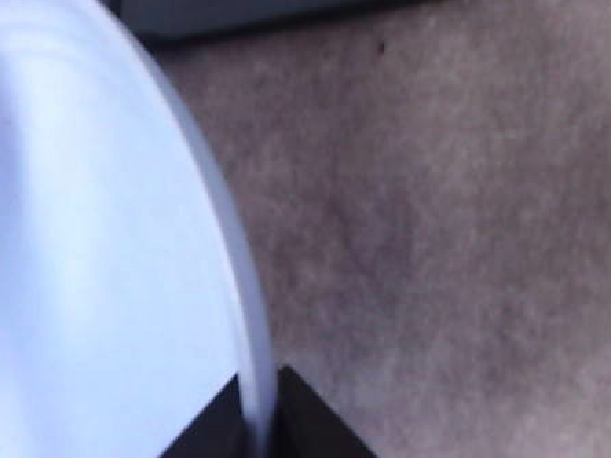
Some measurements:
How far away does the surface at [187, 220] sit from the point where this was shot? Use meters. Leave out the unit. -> 0.130
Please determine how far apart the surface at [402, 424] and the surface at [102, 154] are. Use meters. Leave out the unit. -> 0.128
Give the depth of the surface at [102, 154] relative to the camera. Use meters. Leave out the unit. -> 0.149
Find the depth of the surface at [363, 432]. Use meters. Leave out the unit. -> 0.212
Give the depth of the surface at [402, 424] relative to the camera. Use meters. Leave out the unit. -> 0.205
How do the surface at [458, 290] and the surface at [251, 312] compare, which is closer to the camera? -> surface at [251, 312]
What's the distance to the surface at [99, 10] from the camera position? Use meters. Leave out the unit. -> 0.106
